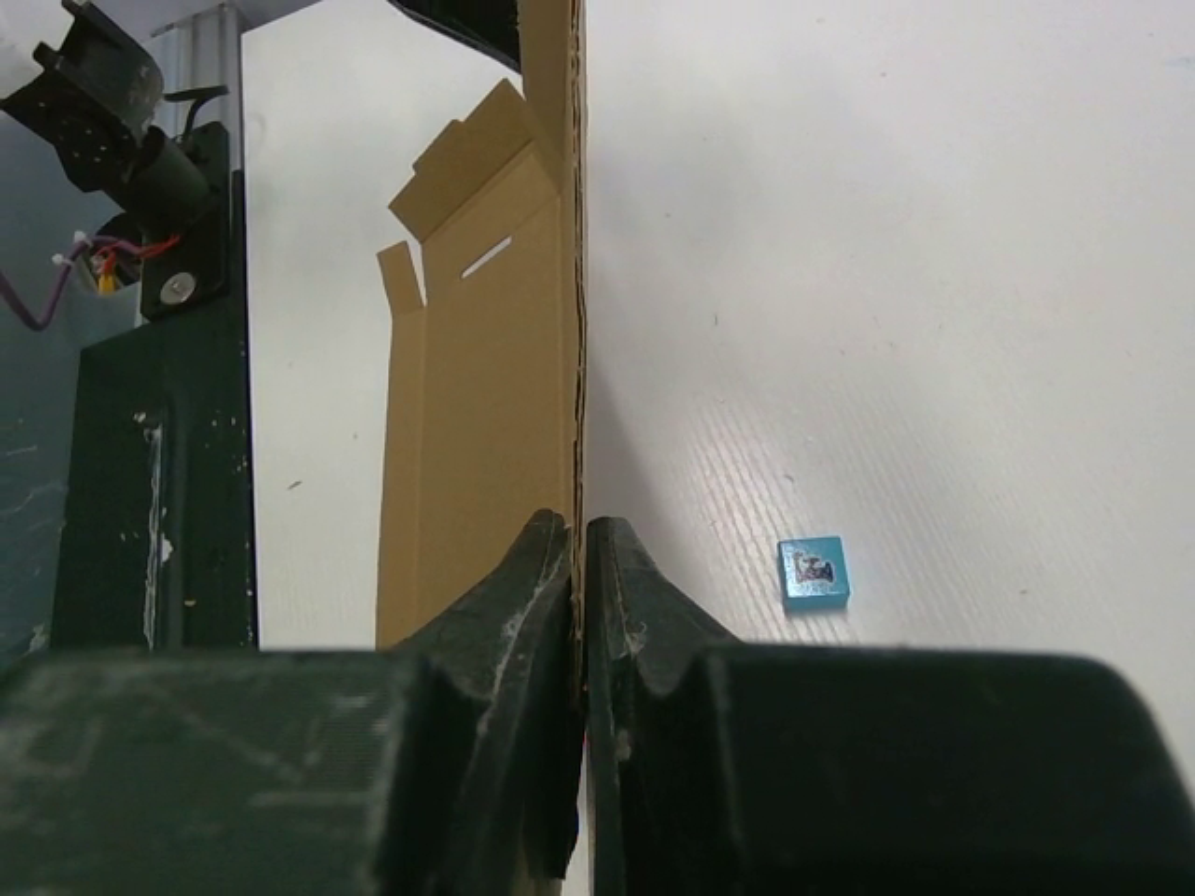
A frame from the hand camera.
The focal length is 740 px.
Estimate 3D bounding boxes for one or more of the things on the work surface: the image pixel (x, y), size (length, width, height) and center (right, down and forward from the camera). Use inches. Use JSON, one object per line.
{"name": "small blue cube", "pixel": [813, 572], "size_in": [1.2, 1.1, 0.7], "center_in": [4.0, 2.4, 13.5]}

